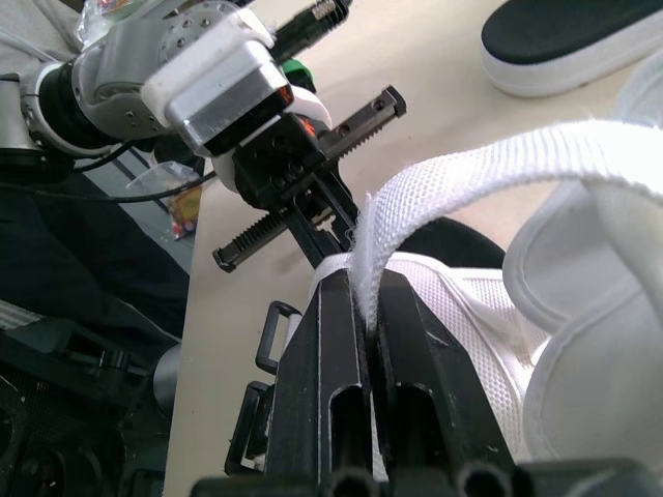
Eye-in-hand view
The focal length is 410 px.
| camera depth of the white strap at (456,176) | 67 mm |
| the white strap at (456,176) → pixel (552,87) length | 211 mm |
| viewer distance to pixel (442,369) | 64 mm |
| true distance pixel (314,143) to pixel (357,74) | 220 mm |
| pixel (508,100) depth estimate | 261 mm |
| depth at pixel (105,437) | 320 mm |
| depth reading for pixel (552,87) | 229 mm |
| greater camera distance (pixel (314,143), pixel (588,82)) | Pixel (588,82) |
